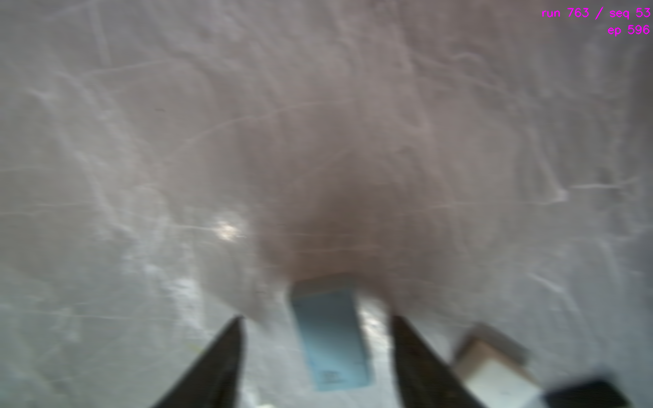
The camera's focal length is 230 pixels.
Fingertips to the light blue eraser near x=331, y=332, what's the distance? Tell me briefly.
Close to 0.3 in.

